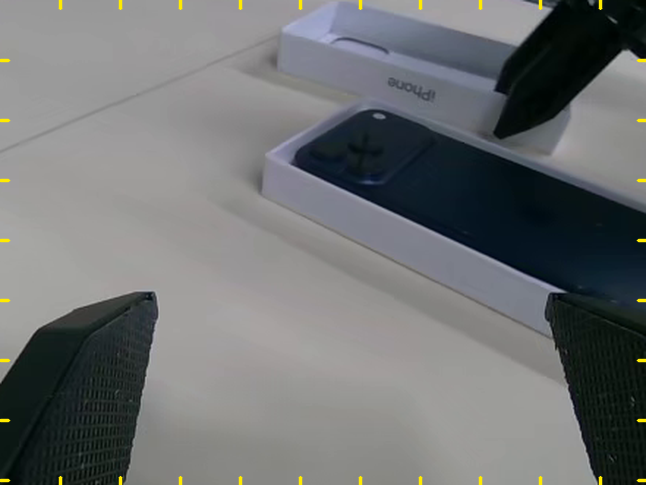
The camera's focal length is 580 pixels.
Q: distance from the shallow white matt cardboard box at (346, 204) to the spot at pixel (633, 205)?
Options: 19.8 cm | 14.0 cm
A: 14.0 cm
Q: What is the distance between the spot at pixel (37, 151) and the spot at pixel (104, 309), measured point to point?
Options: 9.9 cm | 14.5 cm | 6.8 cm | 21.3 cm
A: 21.3 cm
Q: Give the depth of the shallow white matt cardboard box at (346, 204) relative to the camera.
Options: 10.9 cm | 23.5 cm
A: 23.5 cm
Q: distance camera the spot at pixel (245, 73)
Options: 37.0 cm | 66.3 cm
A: 37.0 cm
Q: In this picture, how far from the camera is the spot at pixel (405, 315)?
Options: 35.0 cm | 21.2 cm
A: 21.2 cm
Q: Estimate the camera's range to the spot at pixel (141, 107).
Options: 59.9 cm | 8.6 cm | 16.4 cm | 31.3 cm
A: 31.3 cm
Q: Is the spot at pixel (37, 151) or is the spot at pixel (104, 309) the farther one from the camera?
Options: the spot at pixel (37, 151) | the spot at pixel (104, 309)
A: the spot at pixel (37, 151)
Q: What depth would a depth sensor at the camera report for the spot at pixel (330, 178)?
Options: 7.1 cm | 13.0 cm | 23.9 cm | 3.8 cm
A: 23.9 cm
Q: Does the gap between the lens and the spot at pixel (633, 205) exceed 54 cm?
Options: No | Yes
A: No
